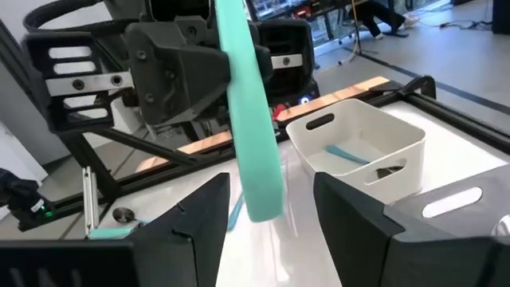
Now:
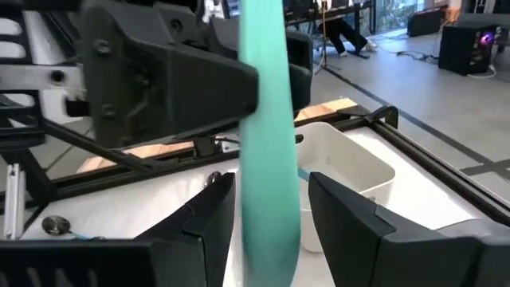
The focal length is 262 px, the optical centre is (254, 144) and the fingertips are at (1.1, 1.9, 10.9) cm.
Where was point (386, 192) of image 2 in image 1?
[418, 152]
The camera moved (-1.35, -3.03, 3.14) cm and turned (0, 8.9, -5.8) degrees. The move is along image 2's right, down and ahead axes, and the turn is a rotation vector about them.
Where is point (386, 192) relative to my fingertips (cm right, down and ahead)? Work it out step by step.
Same point in image 1: (418, 152)
Lens distortion: small
With the camera's turn undone = (418, 152) rotated by (0, -8.9, 5.8) degrees = (365, 165)
Disparity in y = 165 - 192 = -27 px
Pixels from centre = 165 - 144 = 21 px
Depth = (focal length * move down - pixels from centre * move ahead) / disparity = (262 * (-3.03) - 21 * 3.14) / (-27) = (-793.86 - 65.94) / (-27) = -859.8 / (-27) = 31.8 cm
Right of the camera: about 16.1 cm
Down from the camera: about 6.0 cm
Offset = (right, down, depth) - fingertips = (16.1, 6.0, 31.8) - (1.1, 1.9, 10.9) = (15.0, 4.1, 20.9) cm
Would closing now pinch that exact spot? no
